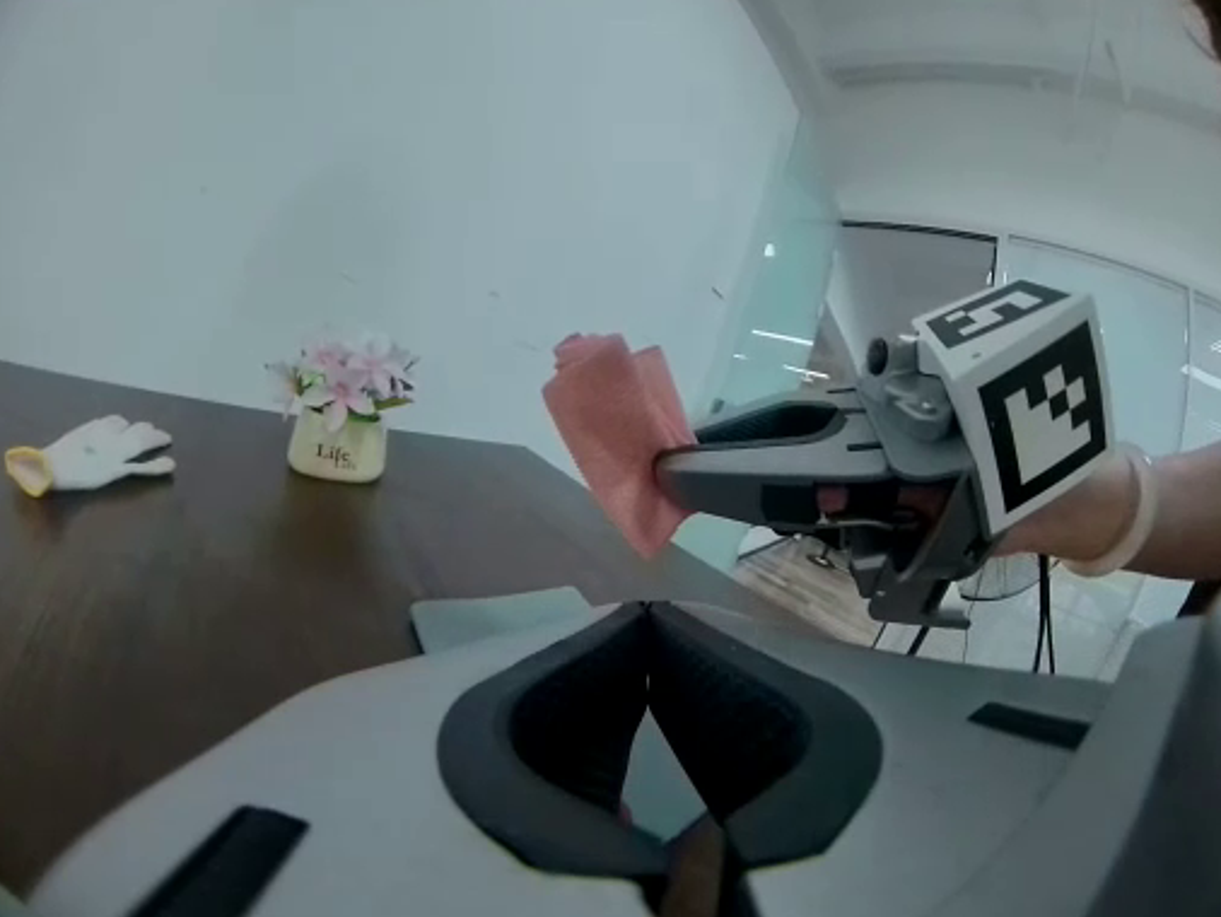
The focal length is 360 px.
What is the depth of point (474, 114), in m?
0.576
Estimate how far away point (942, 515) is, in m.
0.108
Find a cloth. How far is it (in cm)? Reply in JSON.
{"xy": [621, 435], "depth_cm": 16.7}
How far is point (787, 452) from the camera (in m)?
0.147
